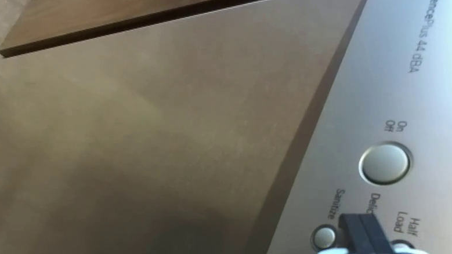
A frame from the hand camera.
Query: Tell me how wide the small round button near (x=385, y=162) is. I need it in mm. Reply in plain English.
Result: The small round button near (x=385, y=162) is approximately 23 millimeters in width.
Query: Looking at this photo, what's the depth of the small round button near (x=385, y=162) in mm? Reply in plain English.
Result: Relative to the camera, the small round button near (x=385, y=162) sits at a depth of 200 millimeters.
